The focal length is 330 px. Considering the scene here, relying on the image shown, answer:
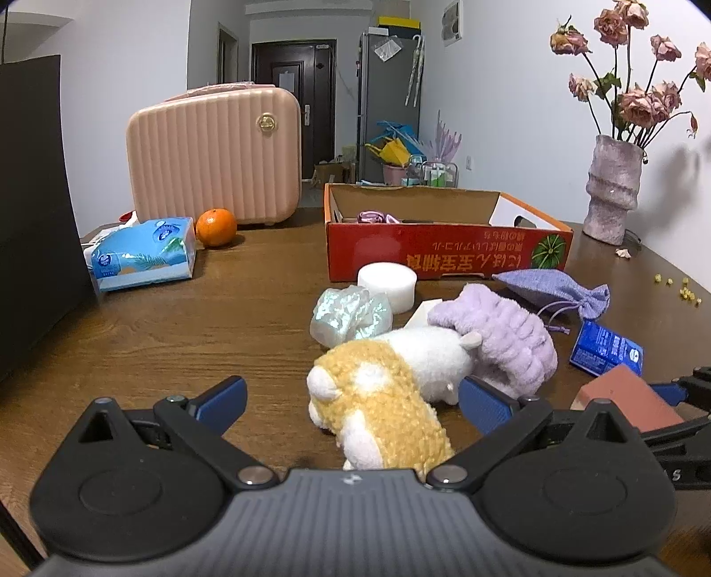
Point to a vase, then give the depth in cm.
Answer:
(616, 191), 51.2 cm

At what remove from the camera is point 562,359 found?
0.854ft

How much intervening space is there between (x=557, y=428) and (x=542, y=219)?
0.45 m

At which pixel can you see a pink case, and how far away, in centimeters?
[213, 156], 45.5 centimeters

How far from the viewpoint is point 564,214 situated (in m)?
1.01

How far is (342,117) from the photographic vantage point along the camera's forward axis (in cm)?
417.2

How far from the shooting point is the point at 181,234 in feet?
1.20

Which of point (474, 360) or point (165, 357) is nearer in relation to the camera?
point (474, 360)

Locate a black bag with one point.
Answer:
[36, 200]

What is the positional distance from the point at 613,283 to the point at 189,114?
2.340 feet

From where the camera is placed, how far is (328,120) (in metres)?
4.18

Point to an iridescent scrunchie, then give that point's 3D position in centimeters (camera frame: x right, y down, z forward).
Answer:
(351, 313), at (-0.2, 1.2, 24.4)

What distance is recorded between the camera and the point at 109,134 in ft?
6.65

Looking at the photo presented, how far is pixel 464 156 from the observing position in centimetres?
186.1

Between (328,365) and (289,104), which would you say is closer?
(328,365)

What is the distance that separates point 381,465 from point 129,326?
0.964 feet

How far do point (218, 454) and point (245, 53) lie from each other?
15.840ft

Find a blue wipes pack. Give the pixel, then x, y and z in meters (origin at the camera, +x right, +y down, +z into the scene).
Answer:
[142, 255], at (-0.250, -0.049, 0.335)

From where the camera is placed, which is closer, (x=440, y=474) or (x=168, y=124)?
(x=440, y=474)

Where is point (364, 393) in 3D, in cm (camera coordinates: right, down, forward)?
(0.5, 5.0, 16.7)

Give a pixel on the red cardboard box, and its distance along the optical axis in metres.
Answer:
(445,258), 0.368 metres

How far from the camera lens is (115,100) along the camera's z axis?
188.3 centimetres

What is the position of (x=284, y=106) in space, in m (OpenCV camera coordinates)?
(-0.104, -0.287, 0.433)
